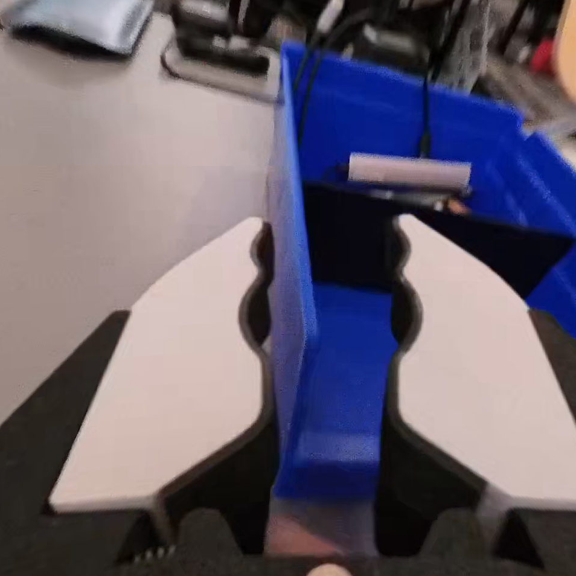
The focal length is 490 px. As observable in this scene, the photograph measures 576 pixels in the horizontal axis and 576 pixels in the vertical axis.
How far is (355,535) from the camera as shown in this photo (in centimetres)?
21.7

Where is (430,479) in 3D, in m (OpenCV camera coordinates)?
(0.020, 0.027, 0.069)

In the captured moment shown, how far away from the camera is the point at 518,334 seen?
84 millimetres

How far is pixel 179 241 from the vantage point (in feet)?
1.067

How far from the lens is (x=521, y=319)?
0.087 meters

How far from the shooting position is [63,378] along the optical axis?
8.4 cm

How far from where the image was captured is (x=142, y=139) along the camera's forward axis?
0.401 metres

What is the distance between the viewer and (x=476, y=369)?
7.8 centimetres

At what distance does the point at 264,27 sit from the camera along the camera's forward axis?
2.047m

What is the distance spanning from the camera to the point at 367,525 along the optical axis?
22.1 cm

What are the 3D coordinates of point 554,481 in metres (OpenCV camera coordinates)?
(0.035, 0.025, 0.062)
